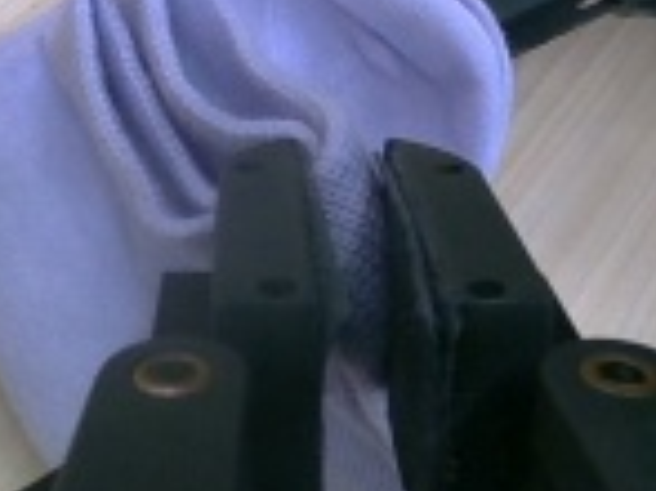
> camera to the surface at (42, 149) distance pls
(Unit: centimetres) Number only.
11.5
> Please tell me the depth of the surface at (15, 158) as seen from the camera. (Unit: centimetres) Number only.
11.7
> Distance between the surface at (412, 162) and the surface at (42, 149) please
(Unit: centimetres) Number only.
4.8
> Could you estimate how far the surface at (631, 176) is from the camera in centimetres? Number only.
23.2
